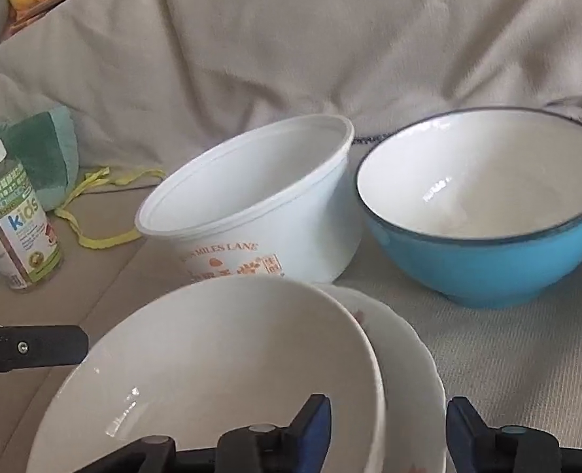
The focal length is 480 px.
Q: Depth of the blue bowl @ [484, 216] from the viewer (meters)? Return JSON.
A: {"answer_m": 0.277}
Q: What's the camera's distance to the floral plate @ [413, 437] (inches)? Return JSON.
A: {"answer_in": 6.7}
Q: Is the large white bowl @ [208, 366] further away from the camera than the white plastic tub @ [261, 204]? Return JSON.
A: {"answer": false}
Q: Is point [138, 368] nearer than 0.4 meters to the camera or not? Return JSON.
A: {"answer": true}
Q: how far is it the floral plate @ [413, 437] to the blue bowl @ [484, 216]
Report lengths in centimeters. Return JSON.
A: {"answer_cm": 15.6}
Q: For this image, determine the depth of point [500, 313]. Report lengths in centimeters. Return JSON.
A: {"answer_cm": 23.7}
